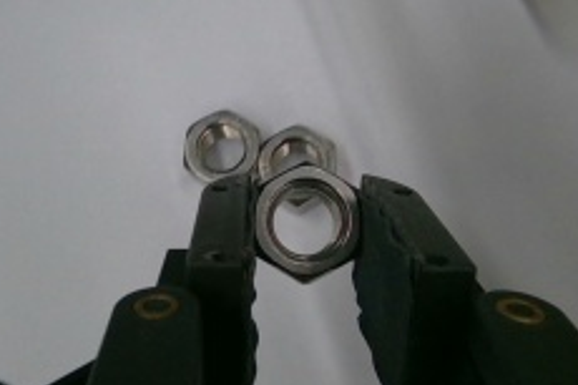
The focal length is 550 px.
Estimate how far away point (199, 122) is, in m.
0.161
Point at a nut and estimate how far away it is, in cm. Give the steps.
Pixel: (222, 127)
Opposite edges: (184, 154), (257, 136)
Size in the image = sqrt((257 - 184)^2 + (154 - 136)^2) = 75 px
Actual size ≈ 2.2 cm
Depth = focal length * actual size / size in the image = 550 * 2.2 / 75 = 16.1 cm
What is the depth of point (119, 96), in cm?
17.7
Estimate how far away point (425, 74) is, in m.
0.168
